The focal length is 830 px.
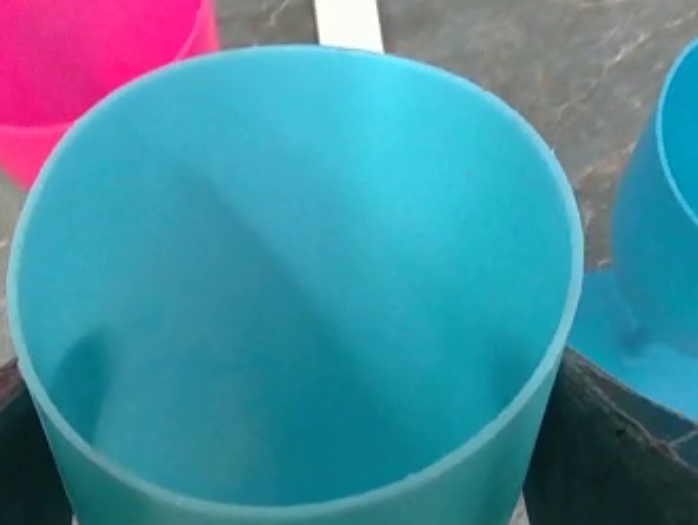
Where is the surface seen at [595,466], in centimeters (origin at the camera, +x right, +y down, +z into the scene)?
(2.8, 2.3, 9.6)

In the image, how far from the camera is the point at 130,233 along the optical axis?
132mm

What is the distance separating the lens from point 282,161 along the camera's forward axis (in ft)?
0.465

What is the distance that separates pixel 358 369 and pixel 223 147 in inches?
2.34

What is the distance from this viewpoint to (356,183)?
5.70 inches

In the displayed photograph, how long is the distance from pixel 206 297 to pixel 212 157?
0.028m

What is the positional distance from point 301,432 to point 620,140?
0.264m

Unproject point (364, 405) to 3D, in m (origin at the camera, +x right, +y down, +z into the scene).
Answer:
(0.003, 0.031, 0.178)

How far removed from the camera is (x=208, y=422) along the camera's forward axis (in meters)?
0.166

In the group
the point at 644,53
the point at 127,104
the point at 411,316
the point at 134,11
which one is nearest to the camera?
the point at 127,104

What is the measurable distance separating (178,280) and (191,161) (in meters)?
0.022

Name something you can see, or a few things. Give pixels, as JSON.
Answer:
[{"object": "teal wine glass", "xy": [301, 282]}]

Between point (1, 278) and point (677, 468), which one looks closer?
point (677, 468)

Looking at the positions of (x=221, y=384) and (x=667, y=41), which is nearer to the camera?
(x=221, y=384)

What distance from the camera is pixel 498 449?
93mm

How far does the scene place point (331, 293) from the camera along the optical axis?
161 mm

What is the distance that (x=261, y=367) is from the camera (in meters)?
0.168

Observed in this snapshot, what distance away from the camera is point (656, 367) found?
340 mm
